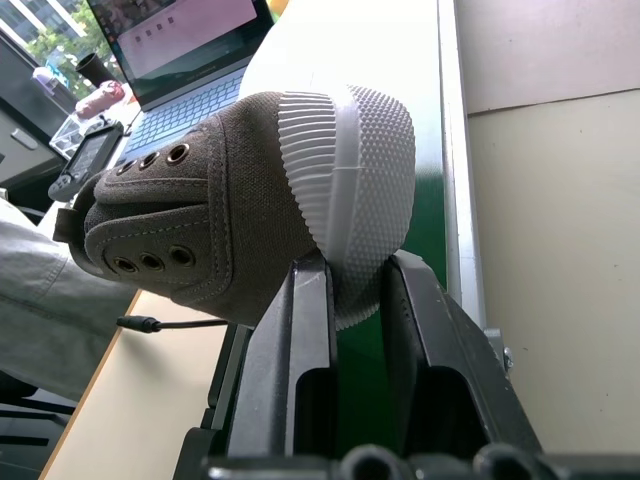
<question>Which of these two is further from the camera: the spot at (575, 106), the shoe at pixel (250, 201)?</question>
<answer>spot at (575, 106)</answer>
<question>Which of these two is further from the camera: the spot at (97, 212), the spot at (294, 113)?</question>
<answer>spot at (97, 212)</answer>
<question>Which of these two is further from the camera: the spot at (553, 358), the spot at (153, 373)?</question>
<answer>spot at (153, 373)</answer>
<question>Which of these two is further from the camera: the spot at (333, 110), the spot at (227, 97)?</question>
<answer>spot at (227, 97)</answer>
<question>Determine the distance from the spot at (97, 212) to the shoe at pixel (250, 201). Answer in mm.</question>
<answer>63</answer>
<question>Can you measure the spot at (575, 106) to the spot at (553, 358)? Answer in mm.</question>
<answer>159</answer>
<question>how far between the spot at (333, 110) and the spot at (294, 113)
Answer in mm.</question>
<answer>11</answer>
